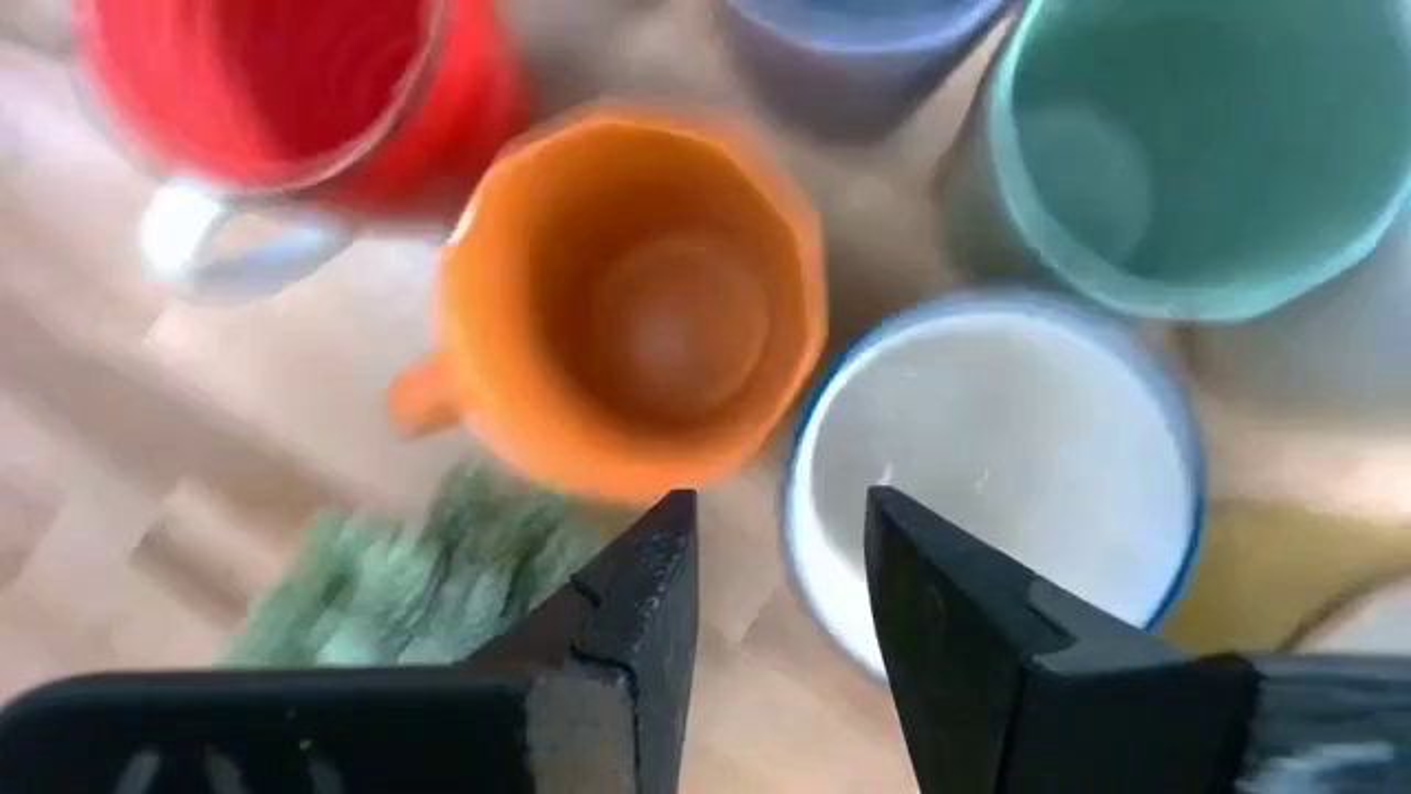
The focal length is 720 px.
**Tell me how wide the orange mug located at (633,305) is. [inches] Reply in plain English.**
The width across the orange mug located at (633,305) works out to 3.3 inches.

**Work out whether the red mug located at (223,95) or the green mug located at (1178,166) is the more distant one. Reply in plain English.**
As for the red mug located at (223,95) and the green mug located at (1178,166), the farther away is the green mug.

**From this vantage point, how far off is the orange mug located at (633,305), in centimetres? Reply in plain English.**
From the viewpoint of this photo, the orange mug located at (633,305) is 25.1 centimetres away.

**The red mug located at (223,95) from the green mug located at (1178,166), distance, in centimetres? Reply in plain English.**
distance from the red mug located at (223,95) to the green mug located at (1178,166) is roughly 26.7 centimetres

